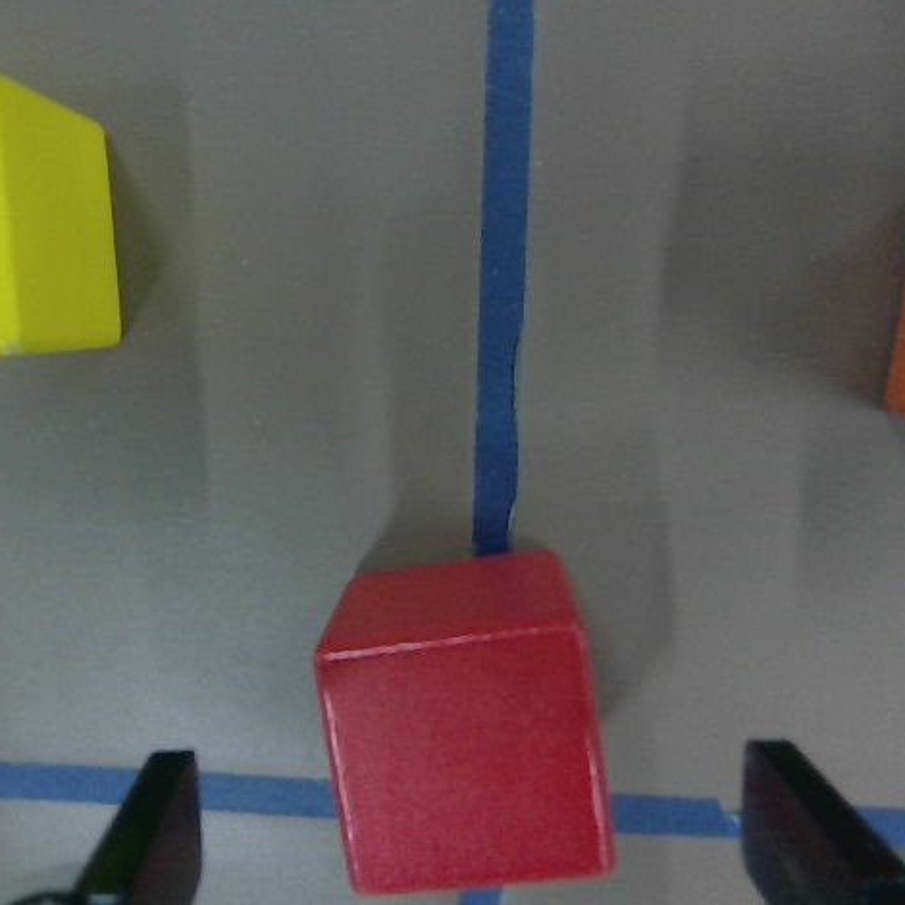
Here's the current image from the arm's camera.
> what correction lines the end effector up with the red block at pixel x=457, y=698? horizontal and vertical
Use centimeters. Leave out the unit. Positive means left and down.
(0.1, -1.2)
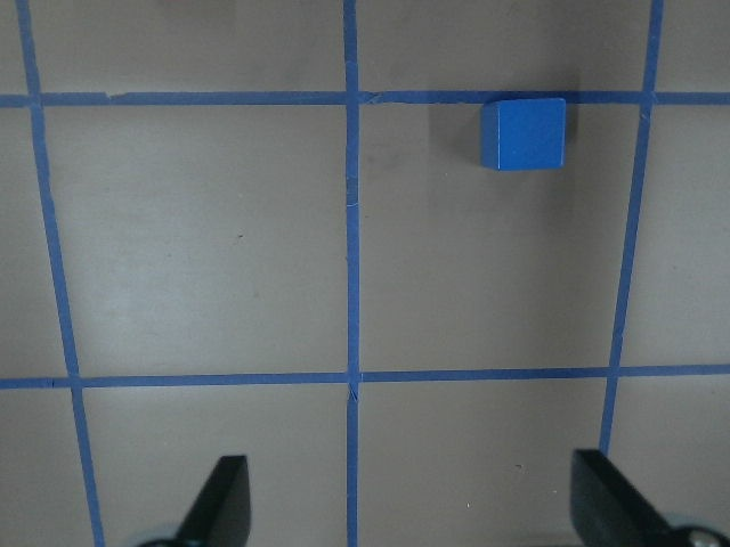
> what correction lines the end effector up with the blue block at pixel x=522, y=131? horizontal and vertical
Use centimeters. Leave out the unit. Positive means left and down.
(-9.9, -13.4)
